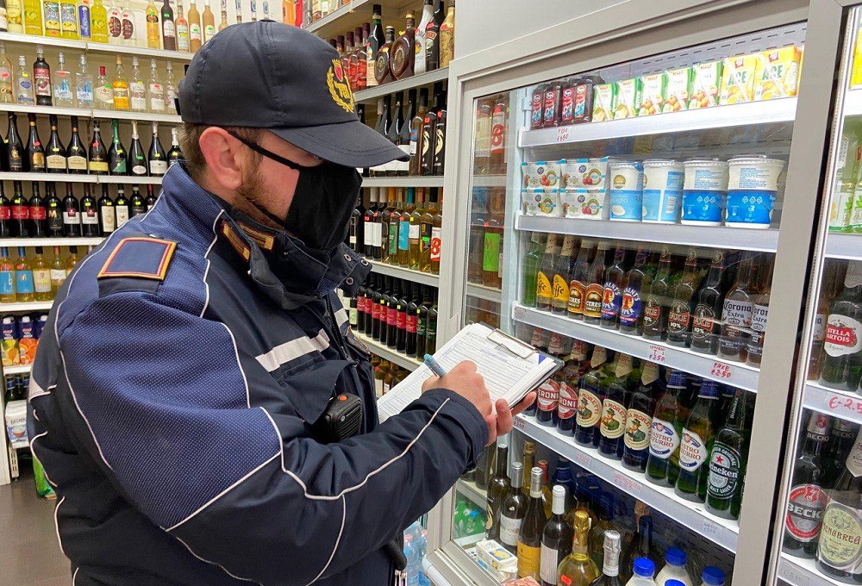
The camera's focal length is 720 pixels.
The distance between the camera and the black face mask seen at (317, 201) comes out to 28 in.
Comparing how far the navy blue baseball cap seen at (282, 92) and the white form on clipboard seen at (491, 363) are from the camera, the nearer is the navy blue baseball cap.
